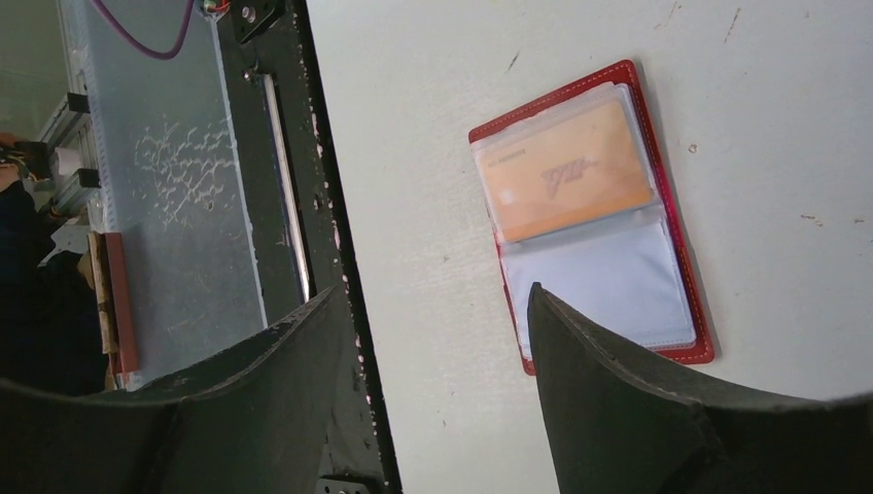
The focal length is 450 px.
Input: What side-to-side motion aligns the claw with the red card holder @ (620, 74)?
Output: Should be 3.8 inches to the right.
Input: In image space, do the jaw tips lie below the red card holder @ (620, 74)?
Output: Yes.
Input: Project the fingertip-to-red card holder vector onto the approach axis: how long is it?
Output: Close to 5.3 inches.
